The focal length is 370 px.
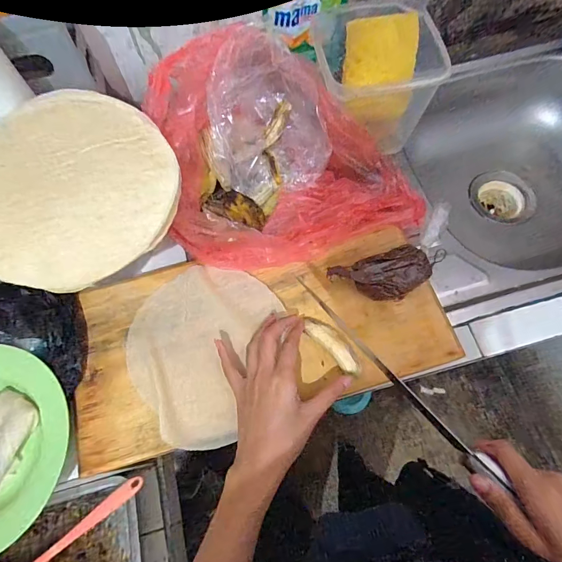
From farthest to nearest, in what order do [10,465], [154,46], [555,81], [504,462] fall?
[555,81], [154,46], [10,465], [504,462]

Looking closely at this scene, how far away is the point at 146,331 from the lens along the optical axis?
15.59 inches

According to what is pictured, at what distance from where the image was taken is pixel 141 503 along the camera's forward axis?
0.565 meters

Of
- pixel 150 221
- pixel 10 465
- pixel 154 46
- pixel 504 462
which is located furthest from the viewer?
pixel 154 46

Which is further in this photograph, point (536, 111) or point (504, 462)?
point (536, 111)

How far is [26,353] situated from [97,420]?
4.18 inches

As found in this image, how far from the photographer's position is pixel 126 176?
1.114ft

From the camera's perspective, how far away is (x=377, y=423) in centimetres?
36.8

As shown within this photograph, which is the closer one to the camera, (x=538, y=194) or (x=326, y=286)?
(x=326, y=286)

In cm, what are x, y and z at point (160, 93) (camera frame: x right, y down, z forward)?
(-12.6, -19.6, 38.8)

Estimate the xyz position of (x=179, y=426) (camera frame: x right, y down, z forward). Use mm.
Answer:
(-99, 141, 361)

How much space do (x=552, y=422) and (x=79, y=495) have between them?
118.8 centimetres

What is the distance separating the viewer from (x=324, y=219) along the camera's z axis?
0.429 metres

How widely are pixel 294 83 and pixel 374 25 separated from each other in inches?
3.57

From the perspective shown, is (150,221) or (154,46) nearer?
(150,221)

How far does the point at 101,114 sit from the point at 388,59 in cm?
29.0

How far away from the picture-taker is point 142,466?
1.892 feet

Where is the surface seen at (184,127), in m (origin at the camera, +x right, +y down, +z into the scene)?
(-0.099, -0.157, 0.379)

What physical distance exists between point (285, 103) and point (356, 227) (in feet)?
0.529

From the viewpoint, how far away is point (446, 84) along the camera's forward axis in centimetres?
72.8

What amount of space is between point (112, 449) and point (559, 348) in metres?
1.080

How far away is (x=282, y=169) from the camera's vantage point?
43.5 cm

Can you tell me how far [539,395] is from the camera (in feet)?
3.535
